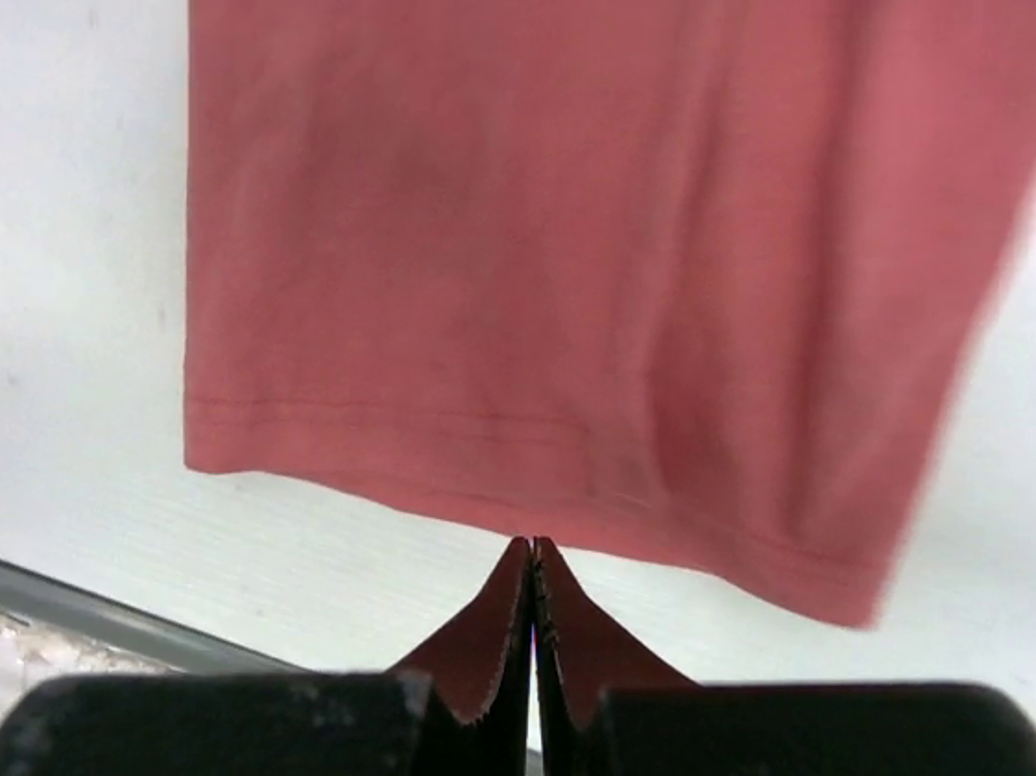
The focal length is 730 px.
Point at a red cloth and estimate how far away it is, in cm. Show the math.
Pixel: (610, 276)
Opposite edges: (188, 301), (975, 312)
Apparent span = √((975 − 188)² + (312 − 301)²) = 787 px
True span ≈ 22.7 cm
Distance from the camera = focal length × true span ÷ apparent span = 730 × 22.7 ÷ 787 = 21.1 cm
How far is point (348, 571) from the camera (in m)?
0.248
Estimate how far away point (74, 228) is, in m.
0.213
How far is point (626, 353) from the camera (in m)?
0.209
